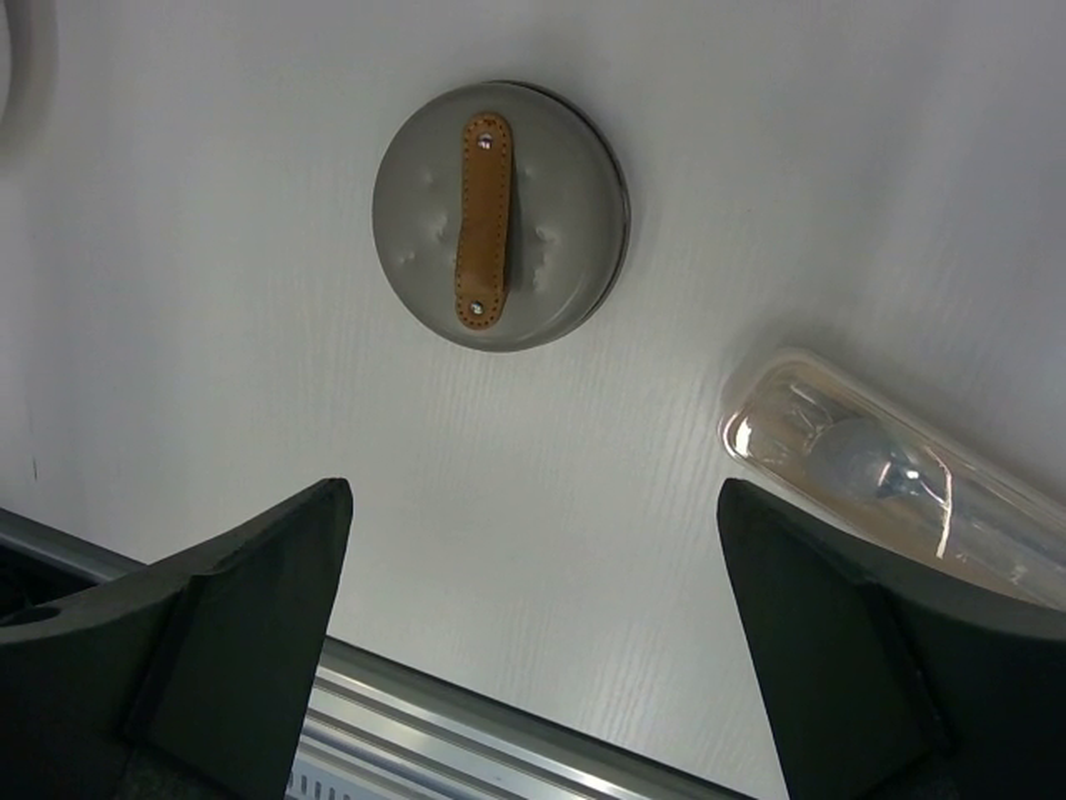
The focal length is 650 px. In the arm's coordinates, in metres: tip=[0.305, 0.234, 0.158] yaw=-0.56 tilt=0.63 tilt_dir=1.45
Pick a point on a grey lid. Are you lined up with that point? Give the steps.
Grey lid: pixel (568, 234)
Spot straight below the gripper: (636, 353)
Offset right in the picture ≈ -0.025 m
Offset up in the picture ≈ 0.051 m
Picture right, in the arm's axes = (cos(yaw), sin(yaw)) = (cos(-0.56), sin(-0.56)) = (0.847, -0.531)
Picture up, in the arm's axes = (-sin(yaw), cos(yaw)) = (0.531, 0.847)
Move = offset right × picture right + offset up × picture up = -0.025 × (0.847, -0.531) + 0.051 × (0.531, 0.847) = (0.006, 0.056) m
New position = tip + move = (0.305, 0.234) + (0.006, 0.056) = (0.311, 0.290) m
Length of the move = √(0.006² + 0.056²) = 0.056 m
Lined up (within 0.02 m)? 0.056 ≥ 0.02, so no
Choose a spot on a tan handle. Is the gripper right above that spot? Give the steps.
Tan handle: pixel (487, 134)
Spot straight below the gripper: (636, 353)
Offset right in the picture ≈ -0.055 m
Offset up in the picture ≈ 0.087 m
Picture right, in the arm's axes = (cos(yaw), sin(yaw)) = (cos(-0.56), sin(-0.56)) = (0.847, -0.531)
Picture up, in the arm's axes = (-sin(yaw), cos(yaw)) = (0.531, 0.847)
Move = offset right × picture right + offset up × picture up = -0.055 × (0.847, -0.531) + 0.087 × (0.531, 0.847) = (0.000, 0.103) m
New position = tip + move = (0.305, 0.234) + (0.000, 0.103) = (0.305, 0.337) m
Length of the move = √(0.000² + 0.103²) = 0.103 m
Lined up (within 0.02 m)? 0.103 ≥ 0.02, so no
